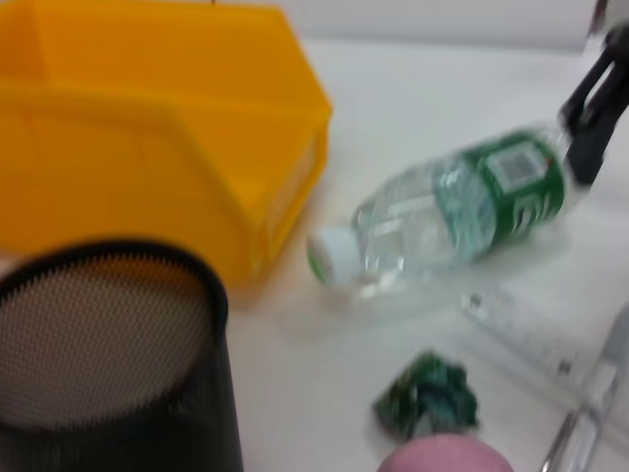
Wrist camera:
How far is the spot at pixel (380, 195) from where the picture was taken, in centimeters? 34.2 cm.
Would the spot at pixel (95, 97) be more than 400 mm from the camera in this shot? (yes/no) No.
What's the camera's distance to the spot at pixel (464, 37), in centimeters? 66.1 cm.
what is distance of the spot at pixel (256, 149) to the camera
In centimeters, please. 41.6 cm.
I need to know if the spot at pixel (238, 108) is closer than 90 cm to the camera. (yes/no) Yes.
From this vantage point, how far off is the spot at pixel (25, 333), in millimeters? 205 mm.
